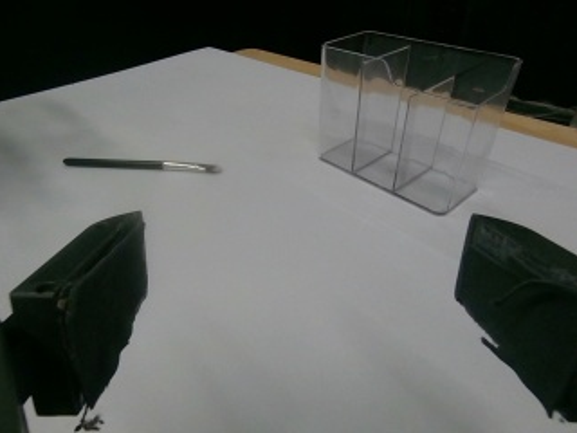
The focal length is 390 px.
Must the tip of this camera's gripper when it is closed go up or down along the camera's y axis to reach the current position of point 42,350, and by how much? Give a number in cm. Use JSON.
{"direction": "down", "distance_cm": 1.6}

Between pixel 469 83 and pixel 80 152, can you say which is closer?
pixel 469 83

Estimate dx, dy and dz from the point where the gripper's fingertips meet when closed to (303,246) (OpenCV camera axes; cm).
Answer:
(0.9, 1.4, 15.9)

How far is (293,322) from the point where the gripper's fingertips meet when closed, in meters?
0.122

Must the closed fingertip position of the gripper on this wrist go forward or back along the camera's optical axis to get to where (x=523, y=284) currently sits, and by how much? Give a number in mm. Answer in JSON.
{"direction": "back", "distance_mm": 39}

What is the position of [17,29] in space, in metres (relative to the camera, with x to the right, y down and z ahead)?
(-0.646, -0.445, 0.883)

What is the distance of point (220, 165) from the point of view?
1.187ft

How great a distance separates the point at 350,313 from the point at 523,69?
2221mm

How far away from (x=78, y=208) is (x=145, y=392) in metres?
0.182

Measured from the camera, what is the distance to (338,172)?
1.143 feet

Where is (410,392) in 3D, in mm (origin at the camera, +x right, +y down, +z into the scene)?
(58, 84, 191)

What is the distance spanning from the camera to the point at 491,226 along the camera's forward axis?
0.083m

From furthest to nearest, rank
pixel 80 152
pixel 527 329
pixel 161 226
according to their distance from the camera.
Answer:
pixel 80 152 > pixel 161 226 > pixel 527 329

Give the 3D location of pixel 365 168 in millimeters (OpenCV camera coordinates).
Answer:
(63, -40, 331)

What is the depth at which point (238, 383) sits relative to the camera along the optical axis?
193 mm

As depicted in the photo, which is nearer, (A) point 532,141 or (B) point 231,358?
(B) point 231,358

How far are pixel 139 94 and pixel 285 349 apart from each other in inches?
16.76

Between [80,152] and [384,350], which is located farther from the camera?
[80,152]

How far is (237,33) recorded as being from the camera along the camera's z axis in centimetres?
149.5

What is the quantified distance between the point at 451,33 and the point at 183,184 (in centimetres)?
164.9

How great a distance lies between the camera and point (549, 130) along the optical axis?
1.489ft

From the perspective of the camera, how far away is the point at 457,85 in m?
0.303

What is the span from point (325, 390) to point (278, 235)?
0.385ft

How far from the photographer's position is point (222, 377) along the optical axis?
0.639 ft

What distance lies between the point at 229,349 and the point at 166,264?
8.1 cm

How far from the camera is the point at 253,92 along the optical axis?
50.5 centimetres

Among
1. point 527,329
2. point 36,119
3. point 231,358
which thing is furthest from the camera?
point 36,119
